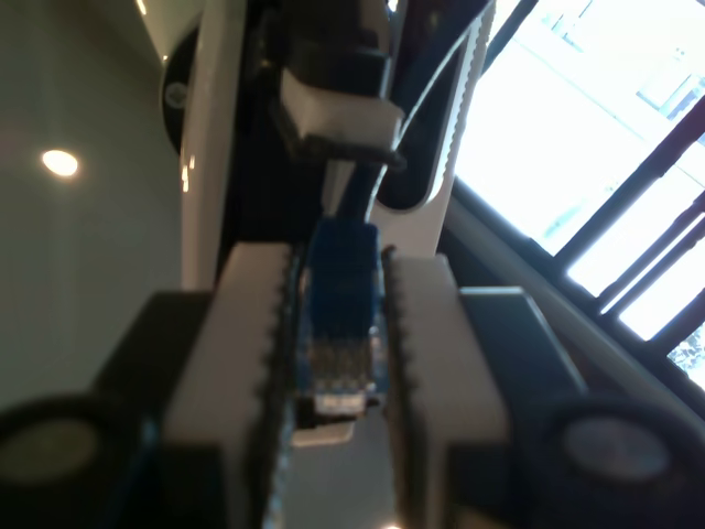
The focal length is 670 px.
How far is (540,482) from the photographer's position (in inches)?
2.45

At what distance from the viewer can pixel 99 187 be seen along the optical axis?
2.193 meters

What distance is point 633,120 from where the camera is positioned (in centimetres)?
252.5

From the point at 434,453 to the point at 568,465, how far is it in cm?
1.5

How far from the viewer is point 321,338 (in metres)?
0.103

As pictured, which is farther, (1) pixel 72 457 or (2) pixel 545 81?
(2) pixel 545 81

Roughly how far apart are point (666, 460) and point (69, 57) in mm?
2393

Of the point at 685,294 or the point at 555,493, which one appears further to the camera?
the point at 685,294

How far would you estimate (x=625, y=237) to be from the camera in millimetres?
2222

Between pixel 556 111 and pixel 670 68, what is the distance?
0.417m

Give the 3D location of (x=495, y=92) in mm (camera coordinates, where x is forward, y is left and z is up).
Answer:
(2642, -569, 693)

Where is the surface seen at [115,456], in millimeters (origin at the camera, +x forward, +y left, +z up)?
(63, 22, -18)

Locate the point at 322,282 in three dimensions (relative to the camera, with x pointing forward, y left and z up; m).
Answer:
(0.113, 0.005, -0.002)

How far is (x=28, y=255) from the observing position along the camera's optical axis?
2069mm

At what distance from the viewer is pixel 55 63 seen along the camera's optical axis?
2136 mm

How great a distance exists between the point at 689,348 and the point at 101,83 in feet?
6.891

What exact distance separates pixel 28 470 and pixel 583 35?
284.3 centimetres

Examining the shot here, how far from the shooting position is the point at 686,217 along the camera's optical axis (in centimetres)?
215.6

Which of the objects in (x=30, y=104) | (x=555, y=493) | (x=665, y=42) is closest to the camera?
(x=555, y=493)

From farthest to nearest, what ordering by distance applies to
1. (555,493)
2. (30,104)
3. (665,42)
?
(665,42) → (30,104) → (555,493)

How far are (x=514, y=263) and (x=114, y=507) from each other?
7.576ft

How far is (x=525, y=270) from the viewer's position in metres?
2.279

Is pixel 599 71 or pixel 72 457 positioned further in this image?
pixel 599 71
